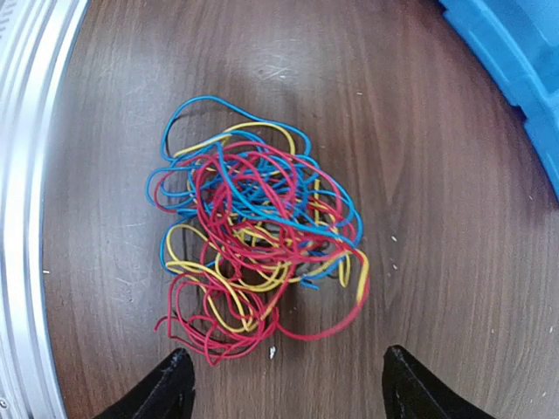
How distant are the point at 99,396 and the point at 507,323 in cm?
39.1

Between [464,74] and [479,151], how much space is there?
0.266 feet

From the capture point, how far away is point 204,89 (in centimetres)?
20.1

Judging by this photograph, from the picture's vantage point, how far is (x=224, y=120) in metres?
0.202

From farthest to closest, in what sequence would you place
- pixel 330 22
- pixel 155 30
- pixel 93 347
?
pixel 330 22
pixel 155 30
pixel 93 347

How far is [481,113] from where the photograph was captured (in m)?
0.241

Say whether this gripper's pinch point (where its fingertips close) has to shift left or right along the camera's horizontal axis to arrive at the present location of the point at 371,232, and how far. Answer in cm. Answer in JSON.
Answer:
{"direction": "right", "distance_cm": 6.4}

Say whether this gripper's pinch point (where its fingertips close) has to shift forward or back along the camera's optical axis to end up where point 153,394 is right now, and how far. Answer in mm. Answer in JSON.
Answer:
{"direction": "back", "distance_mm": 31}

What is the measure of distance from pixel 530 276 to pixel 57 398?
48.1cm

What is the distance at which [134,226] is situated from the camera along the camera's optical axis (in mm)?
188

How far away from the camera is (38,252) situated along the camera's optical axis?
173 millimetres

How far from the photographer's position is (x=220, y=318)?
0.184 m

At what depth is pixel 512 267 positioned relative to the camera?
0.237 meters

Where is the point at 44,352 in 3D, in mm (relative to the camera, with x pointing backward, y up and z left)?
(-167, -119, 196)

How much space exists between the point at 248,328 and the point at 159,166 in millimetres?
126

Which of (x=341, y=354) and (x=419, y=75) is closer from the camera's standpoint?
(x=341, y=354)

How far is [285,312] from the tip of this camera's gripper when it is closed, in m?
0.110

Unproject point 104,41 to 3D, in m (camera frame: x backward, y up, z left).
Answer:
(-0.189, 0.139, 0.150)

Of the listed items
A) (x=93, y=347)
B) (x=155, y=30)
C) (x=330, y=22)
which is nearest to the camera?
(x=93, y=347)

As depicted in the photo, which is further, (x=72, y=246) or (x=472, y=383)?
(x=472, y=383)

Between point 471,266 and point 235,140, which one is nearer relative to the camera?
point 235,140

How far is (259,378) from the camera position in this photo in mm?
195

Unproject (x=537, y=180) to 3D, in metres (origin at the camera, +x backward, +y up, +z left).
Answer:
(-0.251, 0.031, -0.289)

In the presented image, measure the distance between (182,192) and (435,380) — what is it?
17.9 cm

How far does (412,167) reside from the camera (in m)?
0.222

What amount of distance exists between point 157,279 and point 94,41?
0.668ft

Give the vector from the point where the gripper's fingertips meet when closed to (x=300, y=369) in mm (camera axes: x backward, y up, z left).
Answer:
(-108, -67, -11)
